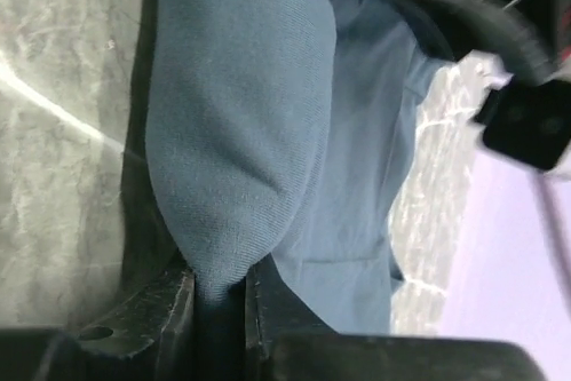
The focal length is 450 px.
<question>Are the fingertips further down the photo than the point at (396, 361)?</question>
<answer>No.</answer>
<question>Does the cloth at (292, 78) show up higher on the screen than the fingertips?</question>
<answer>Yes.</answer>
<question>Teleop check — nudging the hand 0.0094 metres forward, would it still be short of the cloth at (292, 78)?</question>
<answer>Yes.</answer>
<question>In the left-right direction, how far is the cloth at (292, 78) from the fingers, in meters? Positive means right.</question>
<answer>+0.019</answer>
